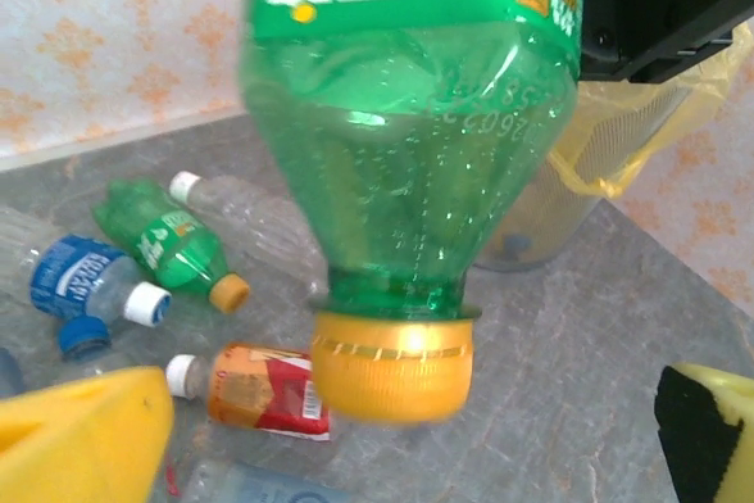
[request] If you're looking at the yellow cap seen at (380, 371) in the image and want to look at the green plastic bottle seen at (169, 243) next, which way do you shift your gaze, right or left?
[reply] left
[request] Does nudging the yellow cap seen at (380, 371) on its left side, as the camera sees it, move it closer or farther, relative to the green plastic bottle seen at (169, 243)?
[reply] farther
